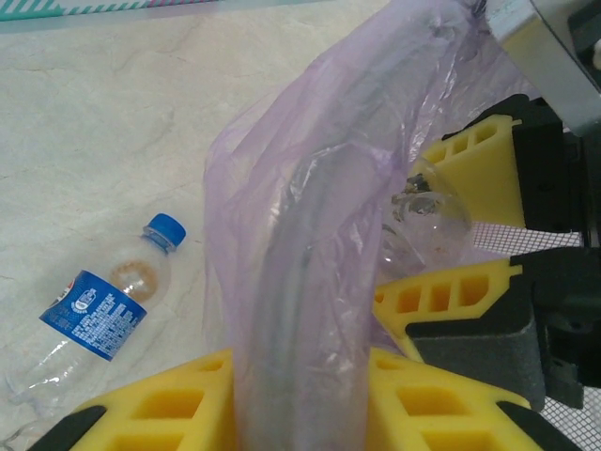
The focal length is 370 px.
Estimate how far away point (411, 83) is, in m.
0.090
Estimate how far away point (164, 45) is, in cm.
39.2
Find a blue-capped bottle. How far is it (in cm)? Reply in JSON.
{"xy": [90, 319], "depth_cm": 24.4}
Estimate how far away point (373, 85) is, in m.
0.087
